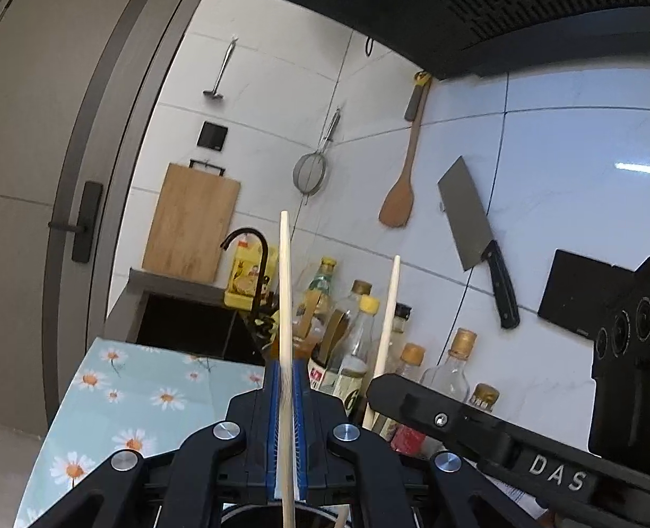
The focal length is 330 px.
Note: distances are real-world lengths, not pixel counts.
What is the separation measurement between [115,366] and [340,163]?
80.6cm

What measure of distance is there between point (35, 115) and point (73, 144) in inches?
8.54

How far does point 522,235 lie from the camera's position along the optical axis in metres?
0.401

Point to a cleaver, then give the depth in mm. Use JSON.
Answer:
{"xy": [473, 217], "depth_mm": 476}

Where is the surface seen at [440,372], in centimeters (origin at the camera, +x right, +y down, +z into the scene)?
(16.4, 14.7, 42.1)

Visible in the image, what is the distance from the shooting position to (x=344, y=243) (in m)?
0.845

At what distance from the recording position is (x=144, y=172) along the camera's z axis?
0.935 meters

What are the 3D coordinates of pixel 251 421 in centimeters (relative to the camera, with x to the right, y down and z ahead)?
(-2.0, 4.4, 8.2)

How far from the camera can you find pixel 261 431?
0.257 feet

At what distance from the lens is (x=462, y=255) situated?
0.493 metres

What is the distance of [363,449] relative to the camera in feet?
0.232

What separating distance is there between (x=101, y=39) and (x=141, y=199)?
0.661m

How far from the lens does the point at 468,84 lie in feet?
1.755

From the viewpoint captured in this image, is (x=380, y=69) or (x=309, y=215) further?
(x=309, y=215)

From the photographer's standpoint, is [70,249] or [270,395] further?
[70,249]

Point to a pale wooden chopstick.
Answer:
[285,302]

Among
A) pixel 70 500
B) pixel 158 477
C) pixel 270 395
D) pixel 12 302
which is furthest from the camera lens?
pixel 12 302

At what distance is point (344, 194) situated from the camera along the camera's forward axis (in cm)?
90.8

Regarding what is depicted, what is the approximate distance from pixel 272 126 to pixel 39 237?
92.7 centimetres
